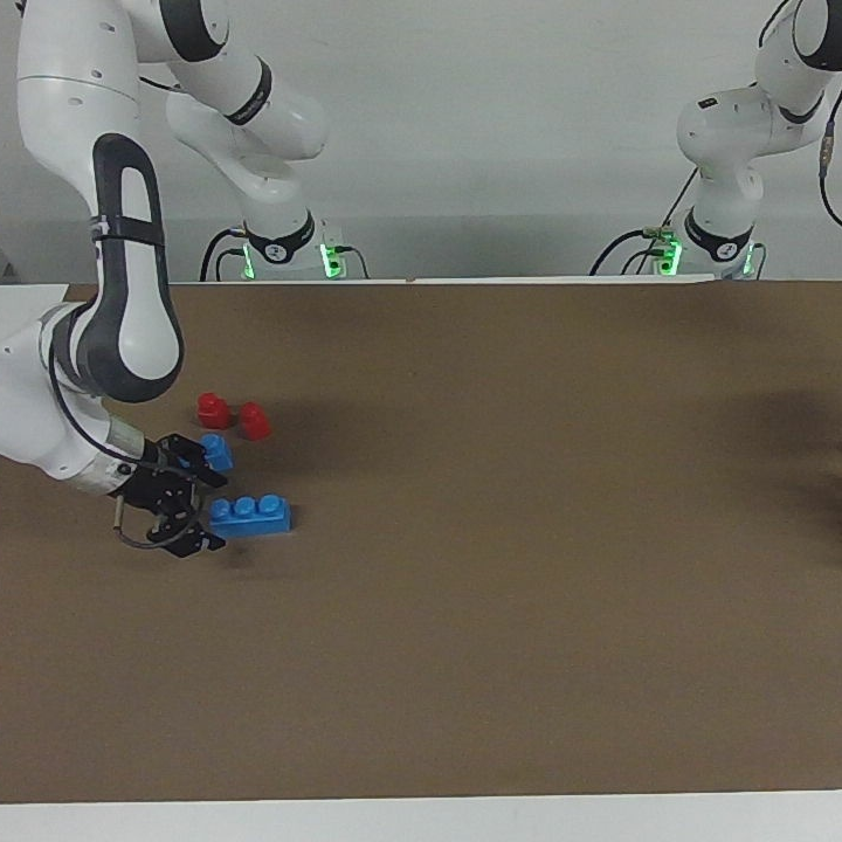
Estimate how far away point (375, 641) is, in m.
0.880
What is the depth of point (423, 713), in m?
0.834
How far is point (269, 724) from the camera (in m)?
0.824
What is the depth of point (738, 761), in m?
0.806
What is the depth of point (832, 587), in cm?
92.8
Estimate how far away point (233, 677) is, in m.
0.854
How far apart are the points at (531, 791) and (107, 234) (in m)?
0.717
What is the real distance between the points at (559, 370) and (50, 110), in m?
0.720
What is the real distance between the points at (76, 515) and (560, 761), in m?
0.709
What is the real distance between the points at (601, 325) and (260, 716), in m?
0.761
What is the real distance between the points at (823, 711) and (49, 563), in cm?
98.2
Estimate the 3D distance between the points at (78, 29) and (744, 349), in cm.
96.2
